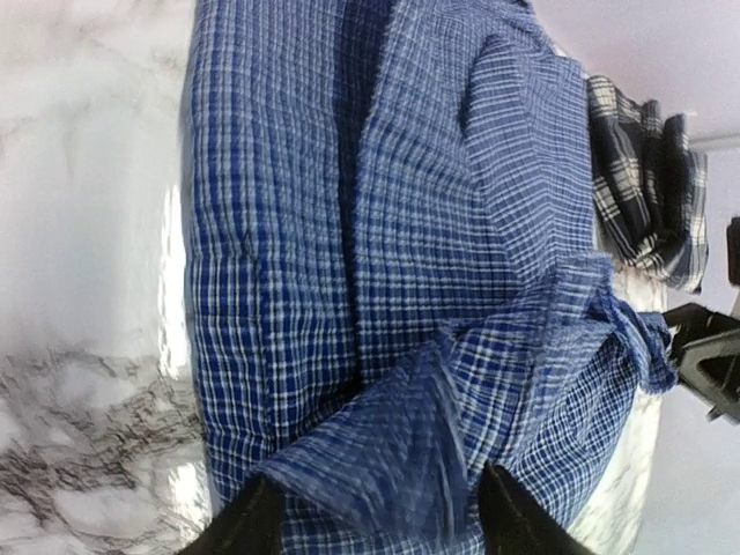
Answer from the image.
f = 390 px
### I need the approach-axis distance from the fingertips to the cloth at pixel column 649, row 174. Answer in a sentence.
Measured along the approach axis, the fingertips are short of the cloth at pixel column 649, row 174 by 29.4 centimeters.

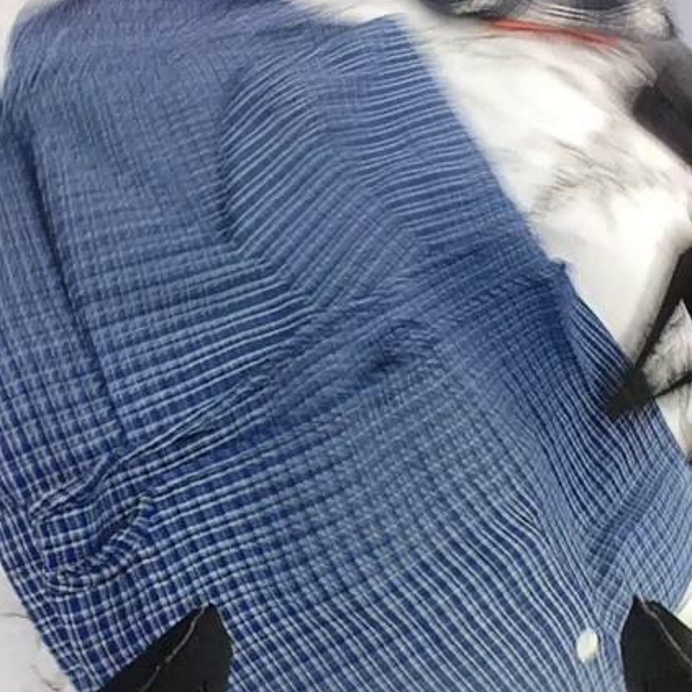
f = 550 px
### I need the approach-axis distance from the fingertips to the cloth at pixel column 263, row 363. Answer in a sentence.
Measured along the approach axis, the fingertips are short of the cloth at pixel column 263, row 363 by 11.9 centimeters.

